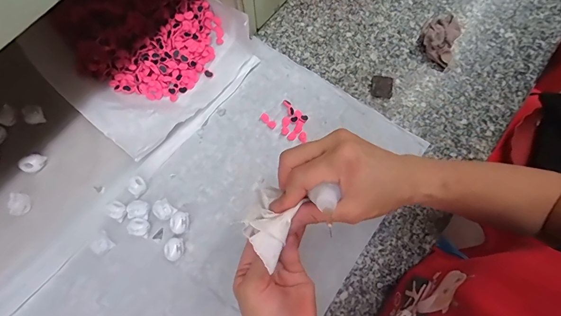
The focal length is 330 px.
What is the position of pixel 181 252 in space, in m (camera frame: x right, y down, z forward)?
(-0.115, 0.110, 0.386)

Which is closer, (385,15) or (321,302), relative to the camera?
(321,302)

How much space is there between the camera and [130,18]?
0.448 metres

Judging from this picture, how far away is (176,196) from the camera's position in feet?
1.368

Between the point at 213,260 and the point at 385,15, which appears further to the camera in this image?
the point at 385,15

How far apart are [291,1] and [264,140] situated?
0.741 feet

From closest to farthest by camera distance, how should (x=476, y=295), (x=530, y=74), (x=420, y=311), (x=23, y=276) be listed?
(x=476, y=295) → (x=420, y=311) → (x=23, y=276) → (x=530, y=74)

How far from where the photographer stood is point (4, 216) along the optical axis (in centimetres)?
38.7

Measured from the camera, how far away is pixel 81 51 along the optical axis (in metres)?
0.426

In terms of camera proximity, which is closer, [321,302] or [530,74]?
[321,302]

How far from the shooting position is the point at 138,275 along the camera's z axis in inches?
15.41

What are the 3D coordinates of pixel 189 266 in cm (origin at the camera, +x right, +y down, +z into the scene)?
(-10.9, 12.9, 39.5)

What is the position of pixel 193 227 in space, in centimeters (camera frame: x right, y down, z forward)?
(-10.7, 8.5, 40.7)

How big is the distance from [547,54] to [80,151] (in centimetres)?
65.8

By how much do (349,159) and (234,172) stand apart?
21.4 cm

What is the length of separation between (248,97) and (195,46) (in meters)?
0.095

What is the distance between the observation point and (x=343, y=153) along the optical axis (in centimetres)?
24.7

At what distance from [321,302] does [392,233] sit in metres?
0.120

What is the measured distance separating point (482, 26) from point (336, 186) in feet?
1.365

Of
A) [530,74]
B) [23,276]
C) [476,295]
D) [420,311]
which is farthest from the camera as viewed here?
[530,74]

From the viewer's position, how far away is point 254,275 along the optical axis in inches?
10.53

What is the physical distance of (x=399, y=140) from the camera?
1.452 feet

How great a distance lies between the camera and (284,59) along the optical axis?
472mm
